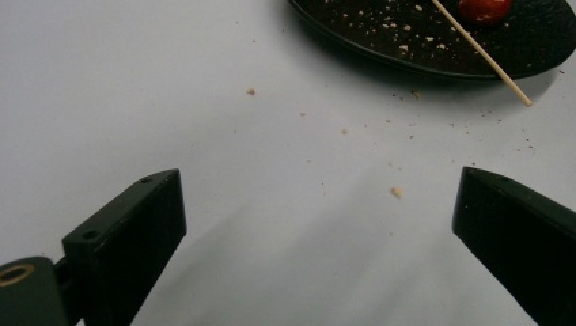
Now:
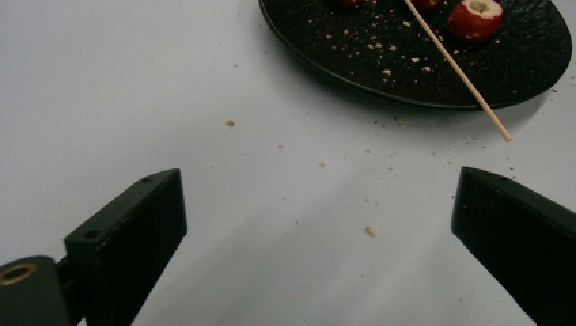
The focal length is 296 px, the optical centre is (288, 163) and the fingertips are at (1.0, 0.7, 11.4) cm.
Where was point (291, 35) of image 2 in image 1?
[310, 10]
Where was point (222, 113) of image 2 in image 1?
[242, 84]
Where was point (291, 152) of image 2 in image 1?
[313, 120]
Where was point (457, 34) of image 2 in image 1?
[468, 17]
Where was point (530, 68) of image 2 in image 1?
[541, 47]
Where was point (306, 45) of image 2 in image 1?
[325, 20]
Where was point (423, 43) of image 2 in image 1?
[435, 24]
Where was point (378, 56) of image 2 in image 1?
[393, 34]
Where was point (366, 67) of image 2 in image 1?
[383, 42]
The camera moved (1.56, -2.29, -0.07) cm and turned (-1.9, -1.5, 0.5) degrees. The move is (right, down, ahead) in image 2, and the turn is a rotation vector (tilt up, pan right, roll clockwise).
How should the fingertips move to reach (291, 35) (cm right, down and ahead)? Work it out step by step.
Same point in image 1: (310, 10)
Lens distortion: small
Without the rotation = (310, 10) rotated by (1.9, 1.5, -0.5) degrees = (317, -3)
Parallax in y = -3 − 35 = -38 px
Pixels from centre = -3 − 163 = -166 px
Depth = (focal length × move down − pixels from centre × move ahead) / parallax = (296 × (-2.29) − (-166) × (-0.07)) / (-38) = (-677.84 − 11.62) / (-38) = -689.46 / (-38) = 18.1 cm
Right of the camera = (x − centre x) × depth / focal length = (291 − 288) × 18.1 / 296 = 0.2 cm
Down from the camera = (y − centre y) × depth / focal length = (35 − 163) × 18.1 / 296 = -7.8 cm
Offset = (right, down, depth) − fingertips = (0.2, -7.8, 18.1) − (1.0, 0.7, 11.4) = (-0.8, -8.5, 6.7) cm
If I closed now, would that point be between the fingertips? no
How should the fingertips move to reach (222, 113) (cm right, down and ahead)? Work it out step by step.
Same point in image 1: (242, 84)
Lens distortion: small
Without the rotation = (242, 84) rotated by (1.9, 1.5, -0.5) degrees = (249, 74)
Parallax in y = 74 − 113 = -39 px
Pixels from centre = 74 − 163 = -89 px
Depth = (focal length × move down − pixels from centre × move ahead) / parallax = (296 × (-2.29) − (-89) × (-0.07)) / (-39) = (-677.84 − 6.23) / (-39) = -684.07 / (-39) = 17.5 cm
Right of the camera = (x − centre x) × depth / focal length = (222 − 288) × 17.5 / 296 = -3.9 cm
Down from the camera = (y − centre y) × depth / focal length = (113 − 163) × 17.5 / 296 = -3.0 cm
Offset = (right, down, depth) − fingertips = (-3.9, -3.0, 17.5) − (1.0, 0.7, 11.4) = (-4.9, -3.7, 6.1) cm
If I closed now, would that point be between the fingertips? no
